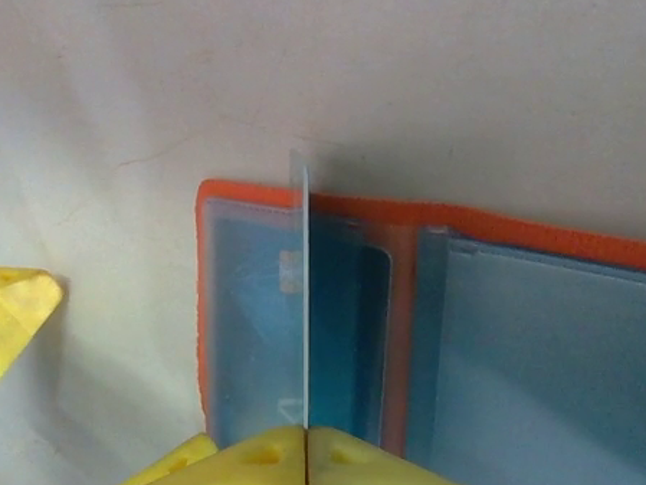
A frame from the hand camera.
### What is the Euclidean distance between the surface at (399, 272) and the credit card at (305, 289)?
2.3 centimeters

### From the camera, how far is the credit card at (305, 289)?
13.4 centimeters

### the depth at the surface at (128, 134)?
17.5 centimeters

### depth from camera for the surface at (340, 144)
13.3 centimeters

